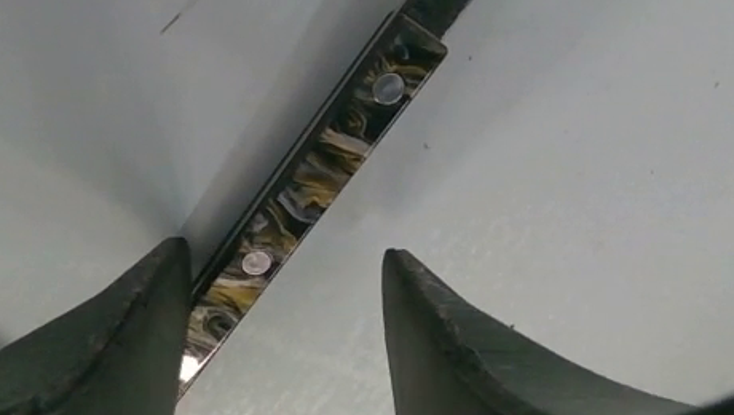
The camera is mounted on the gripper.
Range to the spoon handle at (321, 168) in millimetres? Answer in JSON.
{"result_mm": 139}
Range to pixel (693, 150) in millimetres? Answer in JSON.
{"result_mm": 171}
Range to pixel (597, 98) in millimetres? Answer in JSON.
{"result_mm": 155}
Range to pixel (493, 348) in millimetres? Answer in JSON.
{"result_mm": 93}
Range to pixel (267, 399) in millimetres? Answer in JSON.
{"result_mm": 176}
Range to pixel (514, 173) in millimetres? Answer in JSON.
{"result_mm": 160}
